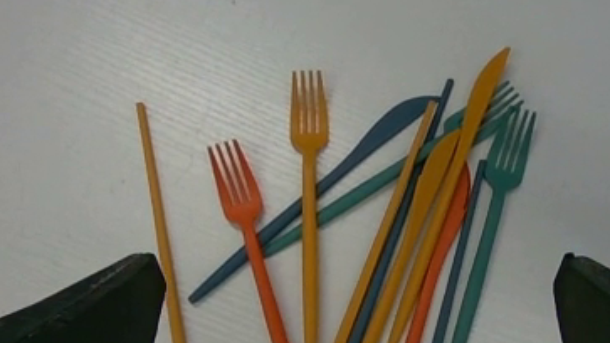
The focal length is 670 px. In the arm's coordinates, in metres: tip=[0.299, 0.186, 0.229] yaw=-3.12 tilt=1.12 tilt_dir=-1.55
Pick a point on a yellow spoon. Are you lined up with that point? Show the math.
Yellow spoon: at (432, 175)
Where the gripper would land if lowered vertically: (361, 319)
Gap right in the picture ≈ 0.041 m
Gap up in the picture ≈ 0.081 m
Picture right, in the arm's axes = (cos(yaw), sin(yaw)) = (cos(-3.12), sin(-3.12)) = (-1.000, -0.022)
Picture up, in the arm's axes = (-sin(yaw), cos(yaw)) = (0.022, -1.000)
Move = gap right · picture right + gap up · picture up = 0.041 · (-1.000, -0.022) + 0.081 · (0.022, -1.000) = (-0.039, -0.082) m
Goal = tip + move = (0.299, 0.186) + (-0.039, -0.082) = (0.260, 0.104) m
Length of the move = √((-0.039)² + (-0.082)²) = 0.091 m
Lined up (within 0.02 m)? 0.091 ≥ 0.02, so no
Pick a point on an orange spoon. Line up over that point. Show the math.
Orange spoon: at (457, 205)
Where the gripper would land if lowered vertically: (361, 319)
Gap right in the picture ≈ 0.055 m
Gap up in the picture ≈ 0.065 m
Picture right, in the arm's axes = (cos(yaw), sin(yaw)) = (cos(-3.12), sin(-3.12)) = (-1.000, -0.022)
Picture up, in the arm's axes = (-sin(yaw), cos(yaw)) = (0.022, -1.000)
Move = gap right · picture right + gap up · picture up = 0.055 · (-1.000, -0.022) + 0.065 · (0.022, -1.000) = (-0.054, -0.066) m
Goal = tip + move = (0.299, 0.186) + (-0.054, -0.066) = (0.245, 0.120) m
Length of the move = √((-0.054)² + (-0.066)²) = 0.085 m
Lined up already (within 0.02 m)? 0.085 ≥ 0.02, so no
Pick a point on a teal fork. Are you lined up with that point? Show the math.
Teal fork: at (506, 162)
Where the gripper would land if lowered vertically: (361, 319)
Gap right in the picture ≈ 0.085 m
Gap up in the picture ≈ 0.090 m
Picture right, in the arm's axes = (cos(yaw), sin(yaw)) = (cos(-3.12), sin(-3.12)) = (-1.000, -0.022)
Picture up, in the arm's axes = (-sin(yaw), cos(yaw)) = (0.022, -1.000)
Move = gap right · picture right + gap up · picture up = 0.085 · (-1.000, -0.022) + 0.090 · (0.022, -1.000) = (-0.083, -0.092) m
Goal = tip + move = (0.299, 0.186) + (-0.083, -0.092) = (0.216, 0.094) m
Length of the move = √((-0.083)² + (-0.092)²) = 0.124 m
Lined up (within 0.02 m)? 0.124 ≥ 0.02, so no
